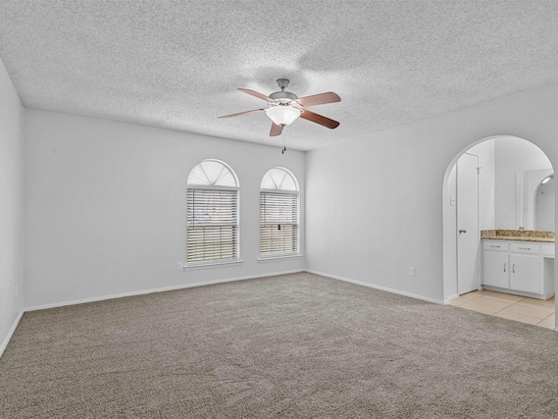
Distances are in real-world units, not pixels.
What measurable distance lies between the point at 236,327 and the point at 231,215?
2783 millimetres

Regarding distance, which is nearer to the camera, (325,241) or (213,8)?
(213,8)

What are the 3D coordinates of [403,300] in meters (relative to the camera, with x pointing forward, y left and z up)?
(4.63, -1.76, -1.29)

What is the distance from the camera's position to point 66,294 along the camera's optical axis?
4601 millimetres

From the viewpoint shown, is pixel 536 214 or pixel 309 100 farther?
pixel 536 214

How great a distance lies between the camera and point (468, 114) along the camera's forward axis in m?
4.14

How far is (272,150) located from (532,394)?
534 cm

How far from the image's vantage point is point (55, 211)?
14.9 ft

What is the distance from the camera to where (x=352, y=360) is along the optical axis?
2791 mm

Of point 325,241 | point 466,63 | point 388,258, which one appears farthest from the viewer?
point 325,241

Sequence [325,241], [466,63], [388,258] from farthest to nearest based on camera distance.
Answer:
[325,241] → [388,258] → [466,63]

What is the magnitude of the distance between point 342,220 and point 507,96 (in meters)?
3.16

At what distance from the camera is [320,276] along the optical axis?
21.1 ft

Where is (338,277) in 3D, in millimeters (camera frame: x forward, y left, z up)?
(6166, -1120, -1260)

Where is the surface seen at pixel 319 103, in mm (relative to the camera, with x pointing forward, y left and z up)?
(3073, -376, 980)

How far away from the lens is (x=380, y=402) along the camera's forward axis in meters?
2.17

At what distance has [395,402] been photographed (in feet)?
7.10

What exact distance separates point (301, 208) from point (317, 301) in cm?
272

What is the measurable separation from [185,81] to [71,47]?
1002 mm

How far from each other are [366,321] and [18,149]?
4.47 m

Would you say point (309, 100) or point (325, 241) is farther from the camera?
point (325, 241)

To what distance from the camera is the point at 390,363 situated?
2.72 meters

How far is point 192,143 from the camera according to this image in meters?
5.65
